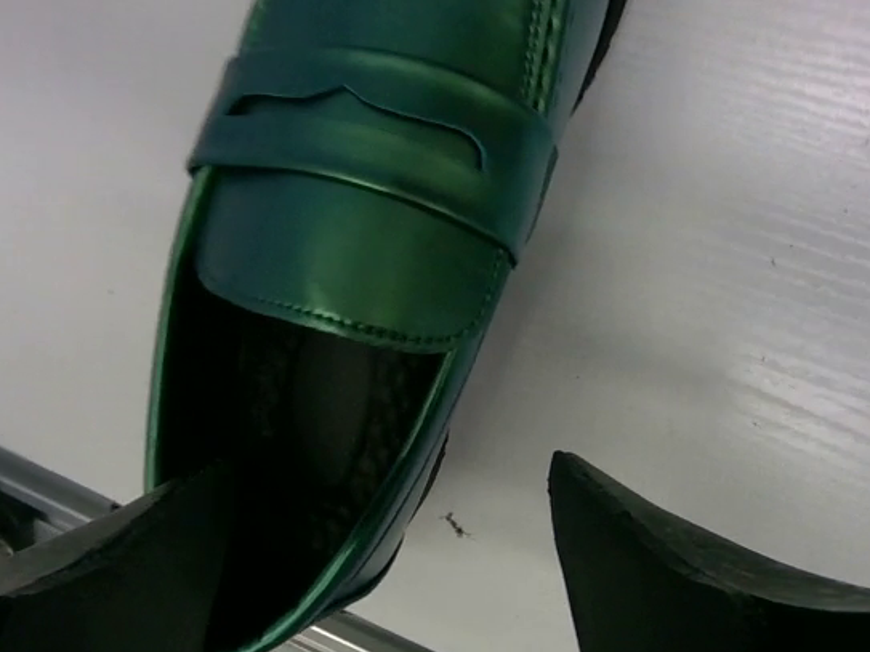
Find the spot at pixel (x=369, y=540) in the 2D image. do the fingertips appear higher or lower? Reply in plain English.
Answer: In the 2D image, the fingertips appear higher than the spot at pixel (x=369, y=540).
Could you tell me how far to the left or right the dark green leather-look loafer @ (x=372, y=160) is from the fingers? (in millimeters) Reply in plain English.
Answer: Something like 3 mm left.
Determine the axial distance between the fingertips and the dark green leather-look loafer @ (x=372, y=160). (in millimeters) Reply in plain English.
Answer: Around 39 mm forward.
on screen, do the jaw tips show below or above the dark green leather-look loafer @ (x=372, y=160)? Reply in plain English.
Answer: The jaw tips appear below the dark green leather-look loafer @ (x=372, y=160) in the image.
